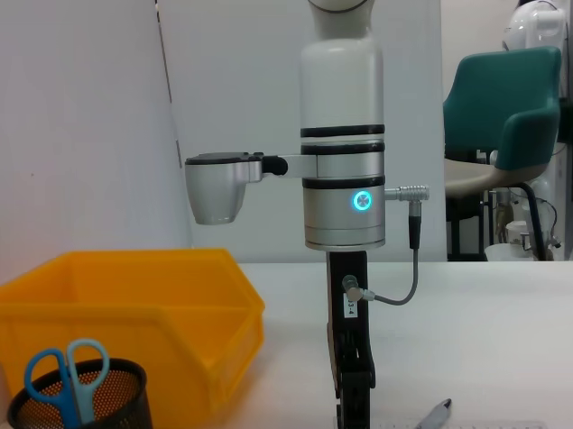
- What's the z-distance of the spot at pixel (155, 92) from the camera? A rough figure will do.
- Around 81 centimeters.
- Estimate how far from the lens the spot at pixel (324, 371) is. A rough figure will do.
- Roughly 53 centimeters.
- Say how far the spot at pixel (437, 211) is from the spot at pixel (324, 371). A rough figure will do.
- approx 36 centimeters
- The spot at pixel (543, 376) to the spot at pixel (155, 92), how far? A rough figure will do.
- The distance is about 62 centimeters.
